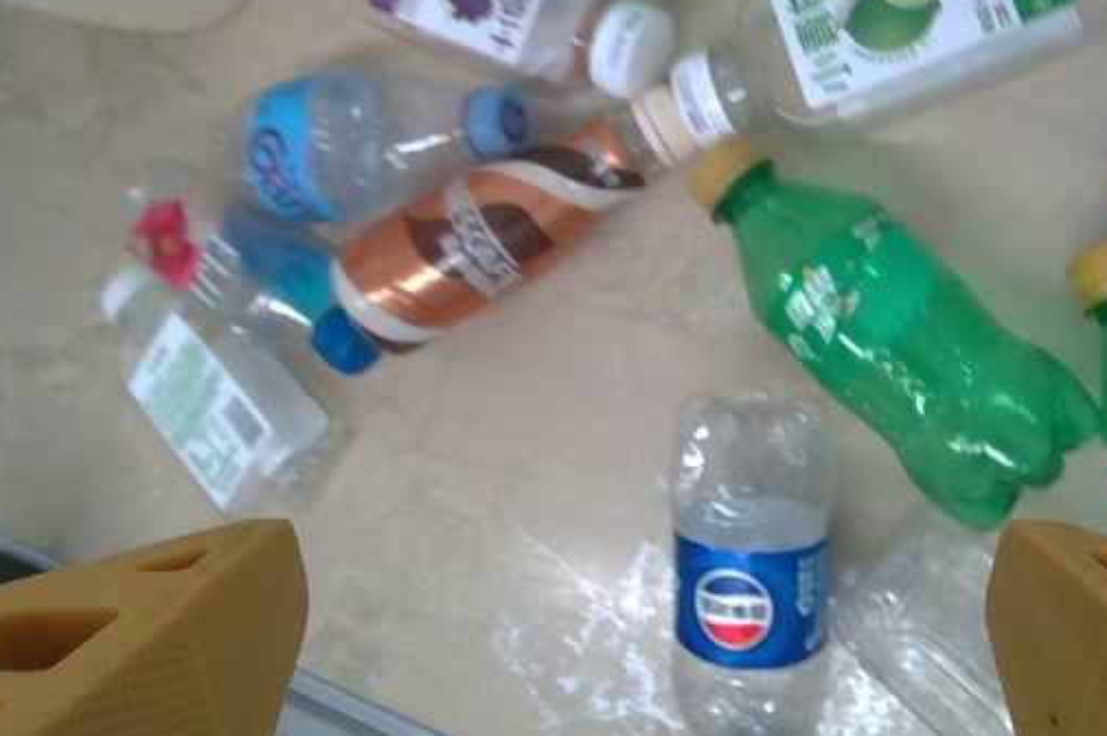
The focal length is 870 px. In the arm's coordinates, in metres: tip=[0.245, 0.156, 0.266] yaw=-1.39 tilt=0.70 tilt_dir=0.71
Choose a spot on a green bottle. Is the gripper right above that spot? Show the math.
Green bottle: at (983, 415)
Spot straight below the gripper: (900, 427)
Offset right in the picture ≈ 0.025 m
Offset up in the picture ≈ 0.005 m
Picture right, in the arm's axes = (cos(yaw), sin(yaw)) = (cos(-1.39), sin(-1.39)) = (0.180, -0.984)
Picture up, in the arm's axes = (-sin(yaw), cos(yaw)) = (0.984, 0.180)
Move = offset right × picture right + offset up × picture up = 0.025 × (0.180, -0.984) + 0.005 × (0.984, 0.180) = (0.009, -0.024) m
Goal = tip + move = (0.245, 0.156) + (0.009, -0.024) = (0.254, 0.132) m
Distance to move = √(0.009² + (-0.024)²) = 0.026 m
Lined up (within 0.02 m)? 0.026 ≥ 0.02, so no
